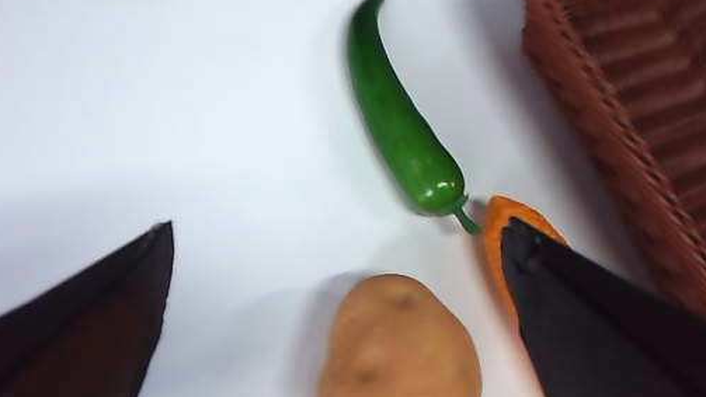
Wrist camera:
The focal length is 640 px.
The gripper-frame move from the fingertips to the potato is 0.02 m right, 0.10 m down and 0.08 m forward.
